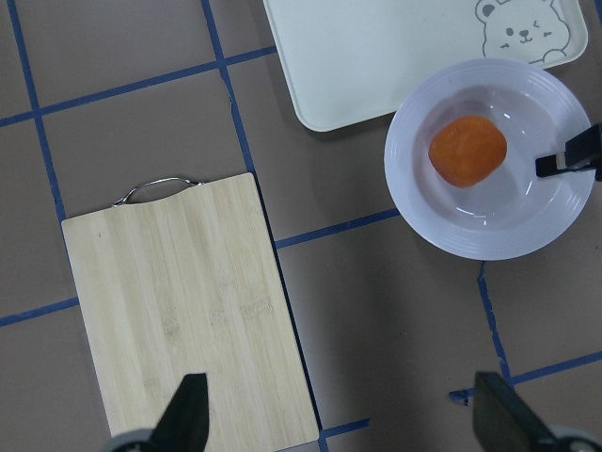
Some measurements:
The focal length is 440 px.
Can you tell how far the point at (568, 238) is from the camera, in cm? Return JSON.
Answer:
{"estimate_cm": 53.6}
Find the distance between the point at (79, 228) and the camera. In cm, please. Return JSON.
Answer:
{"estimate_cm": 53.4}
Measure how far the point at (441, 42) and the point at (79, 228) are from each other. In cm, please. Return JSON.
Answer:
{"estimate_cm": 50.4}
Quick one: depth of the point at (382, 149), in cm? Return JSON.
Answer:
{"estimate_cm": 54.3}
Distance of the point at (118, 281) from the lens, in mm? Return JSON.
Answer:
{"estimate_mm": 530}
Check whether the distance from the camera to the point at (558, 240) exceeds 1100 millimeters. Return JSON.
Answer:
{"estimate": false}
